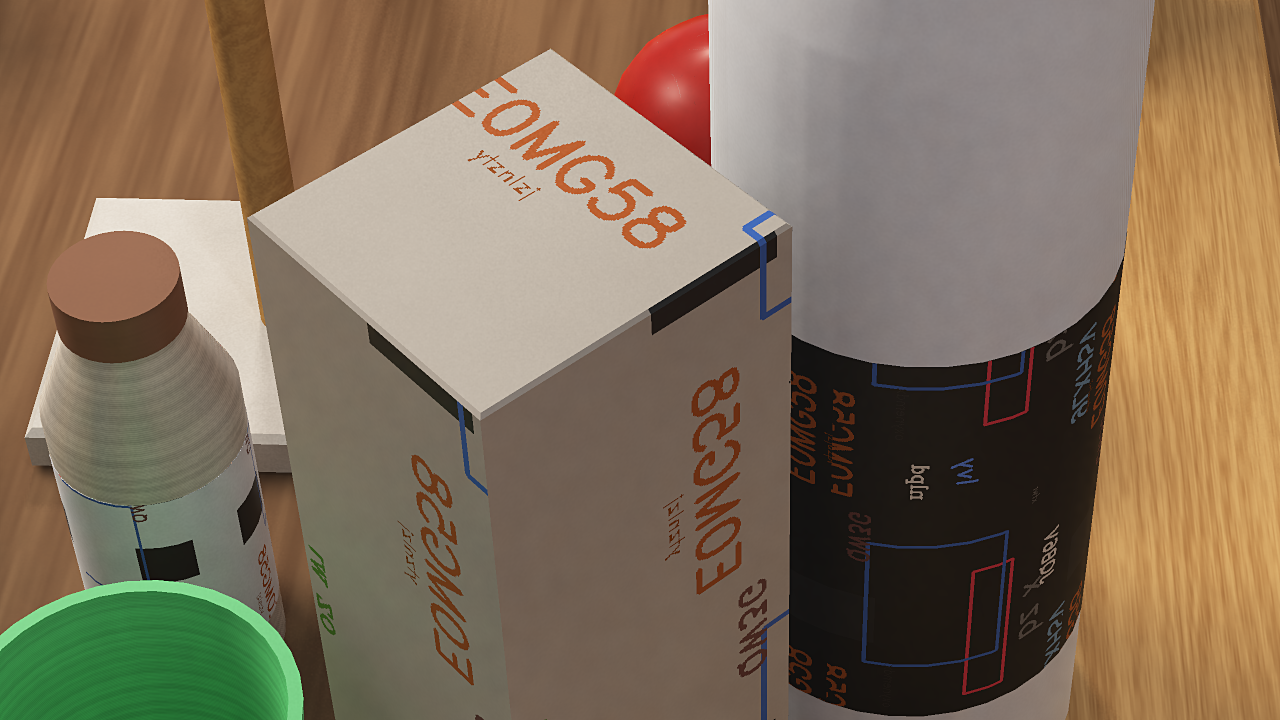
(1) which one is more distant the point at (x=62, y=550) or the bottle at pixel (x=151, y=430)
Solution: The point at (x=62, y=550).
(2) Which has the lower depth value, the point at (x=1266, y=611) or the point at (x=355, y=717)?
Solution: The point at (x=355, y=717).
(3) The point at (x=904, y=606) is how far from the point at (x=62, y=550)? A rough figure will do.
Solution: Around 0.25 m.
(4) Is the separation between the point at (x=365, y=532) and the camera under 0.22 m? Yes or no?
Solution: No.
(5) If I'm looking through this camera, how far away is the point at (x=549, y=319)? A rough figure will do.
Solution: Around 0.50 m.
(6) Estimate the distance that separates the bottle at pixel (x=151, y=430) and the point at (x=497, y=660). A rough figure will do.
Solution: Around 0.15 m.
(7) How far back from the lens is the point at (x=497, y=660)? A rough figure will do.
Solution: Around 0.54 m.
